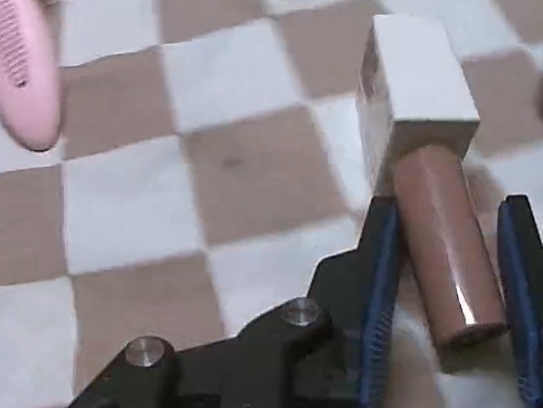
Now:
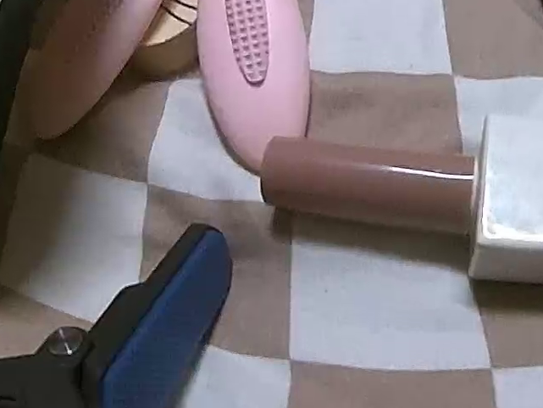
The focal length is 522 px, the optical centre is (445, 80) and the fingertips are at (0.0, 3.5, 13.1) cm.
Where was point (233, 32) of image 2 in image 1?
[0, 51]
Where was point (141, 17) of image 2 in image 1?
out of view
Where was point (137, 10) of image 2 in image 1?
out of view
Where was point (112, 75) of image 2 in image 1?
out of view
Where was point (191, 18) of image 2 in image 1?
out of view
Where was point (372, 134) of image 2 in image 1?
[107, 103]
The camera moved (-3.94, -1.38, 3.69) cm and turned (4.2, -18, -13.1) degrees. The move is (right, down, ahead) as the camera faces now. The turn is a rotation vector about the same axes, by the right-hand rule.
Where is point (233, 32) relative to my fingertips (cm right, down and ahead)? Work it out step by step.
Same point in image 1: (0, 51)
Lens distortion: too large to triangulate
Estimated depth ~ 12.5 cm
Right of the camera ~ -5.4 cm
Down from the camera ~ -1.2 cm
From the fingertips = (right, down, depth) - fingertips = (-5.4, -1.2, 12.5) - (0.0, 3.5, 13.1) = (-5.4, -4.7, -0.6) cm
Is that point where the fingertips would close? no
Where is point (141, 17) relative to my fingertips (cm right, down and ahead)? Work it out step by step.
Same point in image 1: out of view, so can't triangulate
Estimated depth ~ 12.5 cm
Right of the camera ~ -8.3 cm
Down from the camera ~ -1.7 cm
From the fingertips = (right, down, depth) - fingertips = (-8.3, -1.7, 12.5) - (0.0, 3.5, 13.1) = (-8.3, -5.2, -0.6) cm
Is that point where the fingertips would close? no
